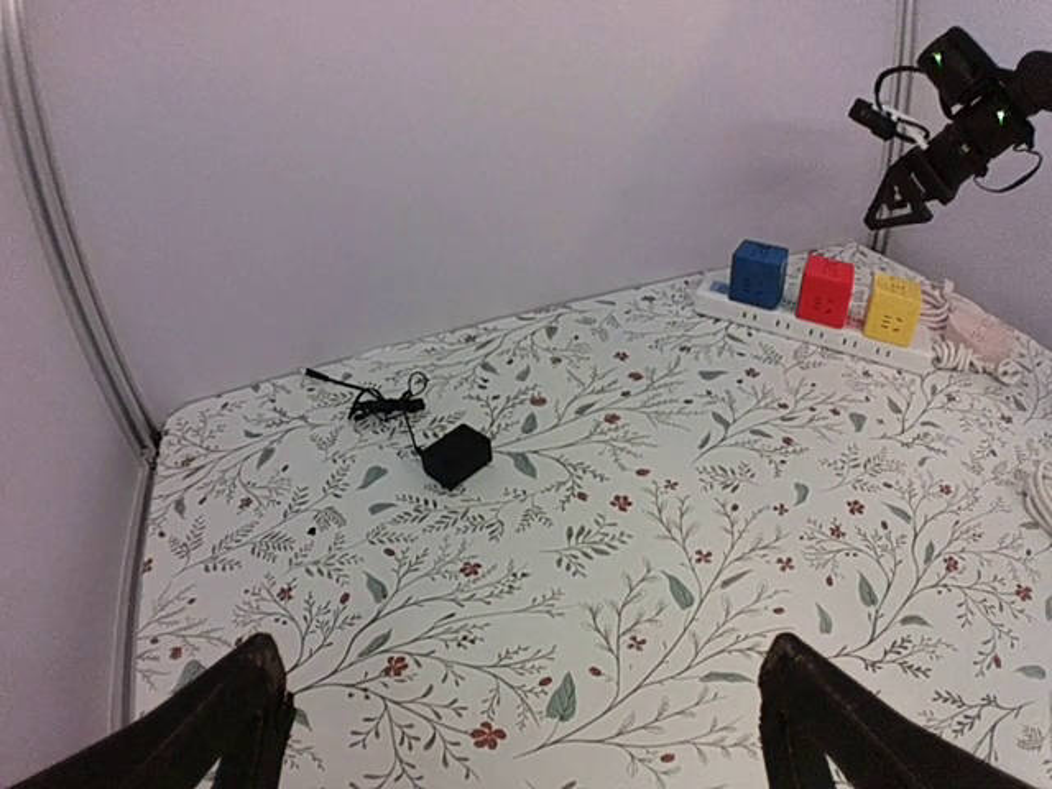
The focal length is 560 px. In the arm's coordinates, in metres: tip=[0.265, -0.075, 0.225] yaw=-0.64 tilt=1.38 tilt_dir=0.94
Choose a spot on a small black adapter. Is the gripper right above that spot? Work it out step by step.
Small black adapter: at (462, 451)
Where the gripper would land: below the picture
Gap right in the picture ≈ -0.059 m
Gap up in the picture ≈ 0.292 m
Picture right, in the arm's axes = (cos(yaw), sin(yaw)) = (cos(-0.64), sin(-0.64)) = (0.802, -0.597)
Picture up, in the arm's axes = (-sin(yaw), cos(yaw)) = (0.597, 0.802)
Move = gap right × picture right + gap up × picture up = -0.059 × (0.802, -0.597) + 0.292 × (0.597, 0.802) = (0.127, 0.269) m
Goal = tip + move = (0.265, -0.075) + (0.127, 0.269) = (0.392, 0.194) m
Distance to move = √(0.127² + 0.269²) = 0.297 m
Lined up (within 0.02 m)? 0.297 ≥ 0.02, so no
